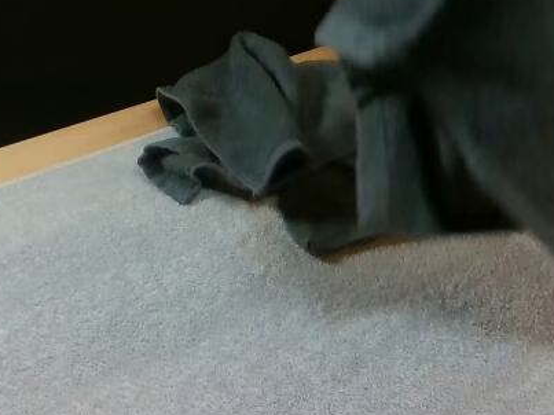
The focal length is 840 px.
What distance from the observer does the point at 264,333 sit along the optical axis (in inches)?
21.39

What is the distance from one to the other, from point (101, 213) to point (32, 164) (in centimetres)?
9.4

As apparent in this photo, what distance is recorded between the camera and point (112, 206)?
65.0cm

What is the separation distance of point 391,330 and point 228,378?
0.111m

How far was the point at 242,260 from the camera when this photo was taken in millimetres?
599

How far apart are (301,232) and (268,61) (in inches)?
6.52

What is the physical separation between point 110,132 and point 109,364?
0.874 feet

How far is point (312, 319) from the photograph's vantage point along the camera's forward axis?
1.812ft

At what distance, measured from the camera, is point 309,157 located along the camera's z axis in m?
0.645

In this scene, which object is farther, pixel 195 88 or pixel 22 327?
pixel 195 88

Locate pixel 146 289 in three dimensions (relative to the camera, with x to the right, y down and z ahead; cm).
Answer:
(-8.9, 5.6, 57.8)

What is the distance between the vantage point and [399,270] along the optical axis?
586 mm

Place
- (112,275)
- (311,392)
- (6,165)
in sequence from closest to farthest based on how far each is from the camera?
1. (311,392)
2. (112,275)
3. (6,165)

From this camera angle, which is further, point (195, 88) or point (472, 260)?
point (195, 88)

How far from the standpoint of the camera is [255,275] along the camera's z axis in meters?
0.587

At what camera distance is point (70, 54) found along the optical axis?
30.45 inches

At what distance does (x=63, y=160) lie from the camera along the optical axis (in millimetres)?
703

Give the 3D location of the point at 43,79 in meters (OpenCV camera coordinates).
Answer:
(-0.205, -0.112, 0.769)

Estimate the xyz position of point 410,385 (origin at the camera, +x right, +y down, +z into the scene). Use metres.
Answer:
(0.082, 0.109, 0.505)

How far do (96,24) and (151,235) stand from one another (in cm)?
24.6

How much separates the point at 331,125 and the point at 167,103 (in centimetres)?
15.2

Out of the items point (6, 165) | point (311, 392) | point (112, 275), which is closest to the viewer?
point (311, 392)

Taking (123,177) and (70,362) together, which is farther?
(123,177)
